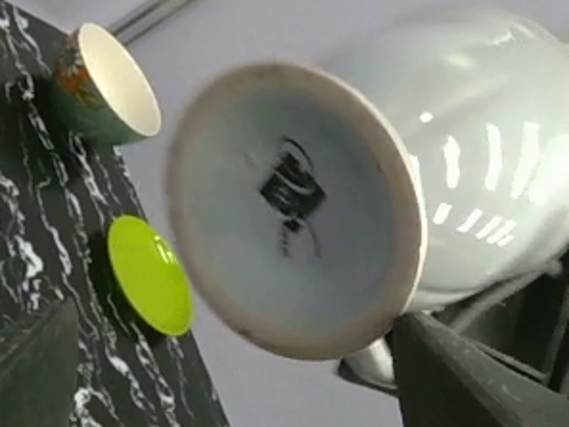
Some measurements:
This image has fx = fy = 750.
The spot at pixel (85, 320) lies at roughly 28.3 inches from the camera.
The distance from the camera to the spot at pixel (522, 318) is 10.7 inches.
The camera depth at the spot at pixel (54, 33) is 38.0 inches.
The depth of the spot at pixel (92, 330) is 28.0 inches.
